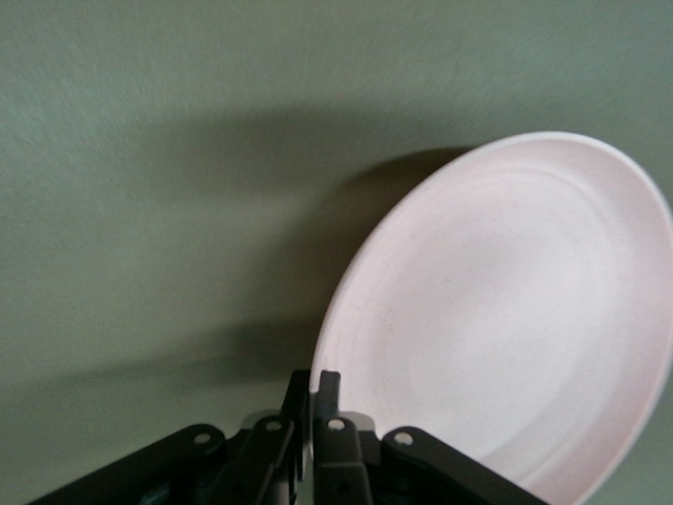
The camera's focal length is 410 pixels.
Question: what depth is the surface at [602, 44] at
A) 0.856 metres
B) 0.083 metres
C) 0.393 metres
D) 0.181 metres
Answer: D

Question: Between the surface at [602, 44] and the surface at [88, 236], how far is it?
A) 0.230 metres
B) 0.344 metres
Answer: A

Question: Is the surface at [623, 321] farther from the camera than the surface at [630, 463], or is it the other way around?
A) the surface at [623, 321]
B) the surface at [630, 463]
Answer: B

Question: Need depth of the surface at [490, 20] from the camera.
A) 0.036 metres
B) 0.165 metres
C) 0.078 metres
Answer: B

Question: How far off is the surface at [168, 44] from whoever took this picture?
A) 0.096 metres
B) 0.202 metres
C) 0.140 metres
Answer: C

